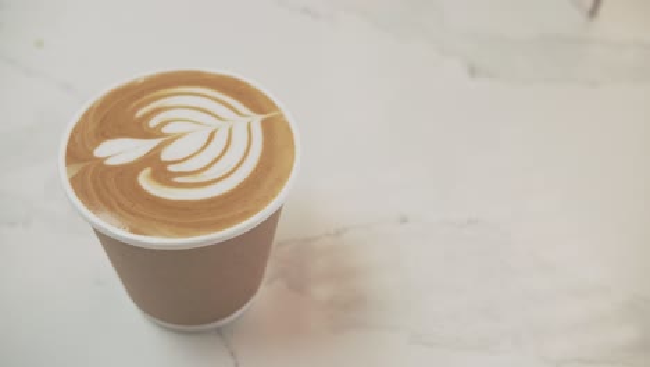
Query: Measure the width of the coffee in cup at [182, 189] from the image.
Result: 87mm.
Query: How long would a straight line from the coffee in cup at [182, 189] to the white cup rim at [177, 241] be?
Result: 26mm.
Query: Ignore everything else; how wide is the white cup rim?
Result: 86mm.
